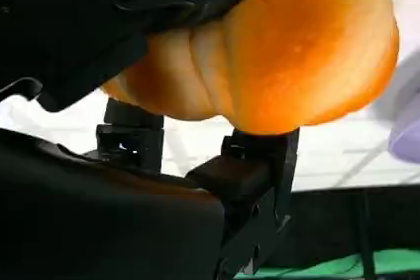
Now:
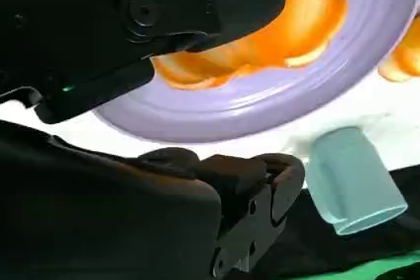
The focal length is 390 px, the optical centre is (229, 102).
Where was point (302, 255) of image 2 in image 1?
out of view
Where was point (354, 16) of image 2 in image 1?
out of view
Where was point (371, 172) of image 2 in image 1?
out of view
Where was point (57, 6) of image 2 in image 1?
on the gripper
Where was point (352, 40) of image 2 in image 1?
out of view
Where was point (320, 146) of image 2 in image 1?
out of view
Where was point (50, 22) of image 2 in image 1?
on the gripper
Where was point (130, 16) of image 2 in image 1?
on the gripper
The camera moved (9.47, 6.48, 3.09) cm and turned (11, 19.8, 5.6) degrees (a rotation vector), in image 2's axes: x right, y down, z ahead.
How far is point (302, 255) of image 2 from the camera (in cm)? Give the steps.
In image 1: out of view, so can't triangulate
Depth by eye ≈ 77.2 cm
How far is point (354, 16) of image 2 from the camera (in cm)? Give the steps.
In image 1: out of view, so can't triangulate
Depth by eye ≈ 24.3 cm
